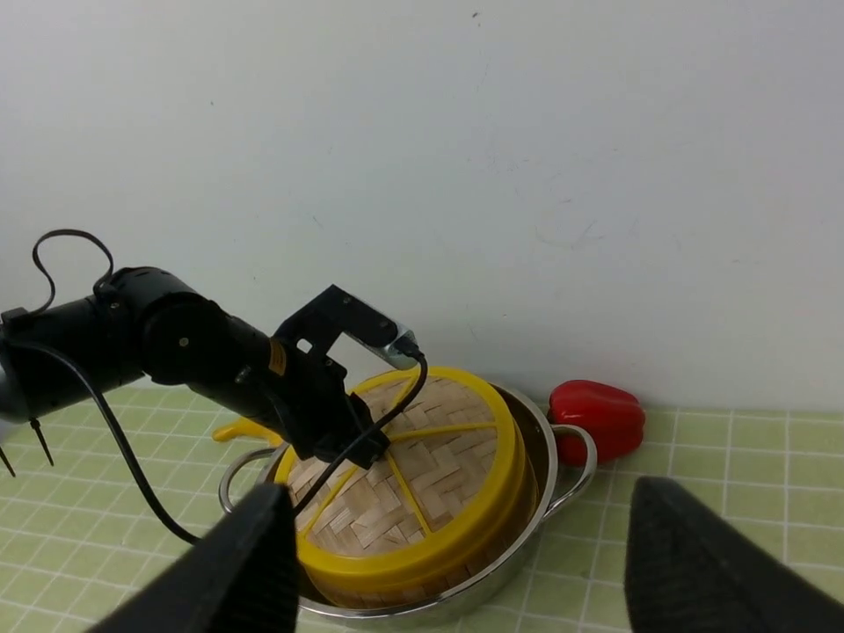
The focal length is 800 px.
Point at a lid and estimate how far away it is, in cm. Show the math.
Position in the image: (393, 515)
Endpoints: (342, 578), (504, 403)
Size in the image = √((504 - 342)² + (578 - 403)²) = 238 px
True size ≈ 20.1 cm
Depth = focal length × true size / size in the image = 800 × 20.1 / 238 = 67.6 cm
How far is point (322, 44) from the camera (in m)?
0.641
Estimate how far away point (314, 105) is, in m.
0.682
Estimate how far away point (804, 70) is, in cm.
54.5
